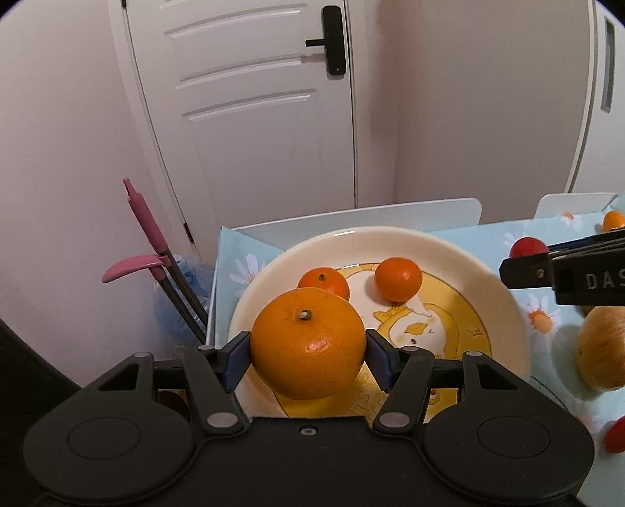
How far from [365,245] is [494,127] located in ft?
1.834

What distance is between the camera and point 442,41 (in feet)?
1.829

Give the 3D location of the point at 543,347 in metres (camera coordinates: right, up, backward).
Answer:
(0.193, -0.063, -0.176)

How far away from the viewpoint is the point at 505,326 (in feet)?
0.557

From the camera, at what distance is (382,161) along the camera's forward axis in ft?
3.757

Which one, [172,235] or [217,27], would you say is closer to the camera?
[217,27]

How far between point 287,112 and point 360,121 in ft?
0.923

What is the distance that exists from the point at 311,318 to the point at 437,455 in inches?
3.45

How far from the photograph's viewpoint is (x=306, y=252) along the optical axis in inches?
9.31

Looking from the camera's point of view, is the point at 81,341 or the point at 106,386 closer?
the point at 106,386

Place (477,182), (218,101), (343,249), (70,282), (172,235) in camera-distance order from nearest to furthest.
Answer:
1. (343,249)
2. (70,282)
3. (477,182)
4. (218,101)
5. (172,235)

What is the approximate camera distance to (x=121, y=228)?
2.562ft

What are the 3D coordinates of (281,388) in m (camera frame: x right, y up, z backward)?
(-0.013, -0.055, -0.128)

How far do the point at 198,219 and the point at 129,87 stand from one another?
25.82 inches

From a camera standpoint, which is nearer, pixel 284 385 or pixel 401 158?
pixel 284 385

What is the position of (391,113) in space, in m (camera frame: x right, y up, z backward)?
(0.321, 0.615, -0.995)

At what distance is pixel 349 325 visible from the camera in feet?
0.429

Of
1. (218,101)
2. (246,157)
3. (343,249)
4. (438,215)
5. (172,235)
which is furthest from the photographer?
(172,235)

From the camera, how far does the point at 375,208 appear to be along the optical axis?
26.1cm

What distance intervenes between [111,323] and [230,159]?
0.735m

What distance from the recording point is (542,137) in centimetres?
37.9

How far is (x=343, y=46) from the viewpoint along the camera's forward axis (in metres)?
0.787

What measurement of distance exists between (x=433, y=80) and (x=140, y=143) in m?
1.054
